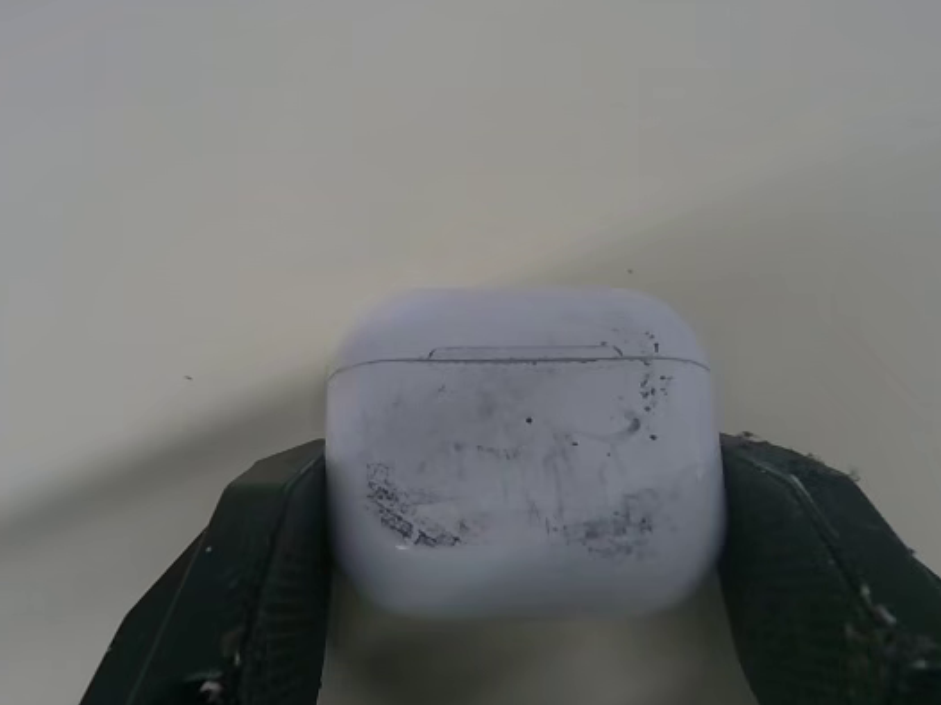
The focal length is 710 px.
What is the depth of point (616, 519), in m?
0.081
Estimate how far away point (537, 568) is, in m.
0.080
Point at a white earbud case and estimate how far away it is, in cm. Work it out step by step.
Pixel: (521, 450)
Opposite edges: (326, 457), (717, 448)
Span in the image = √((717 − 326)² + (457 − 448)²) = 391 px
Physical span ≈ 4.8 cm
Depth = focal length × physical span ÷ span in the image = 710 × 4.8 ÷ 391 = 8.7 cm
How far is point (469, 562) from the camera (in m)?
0.080
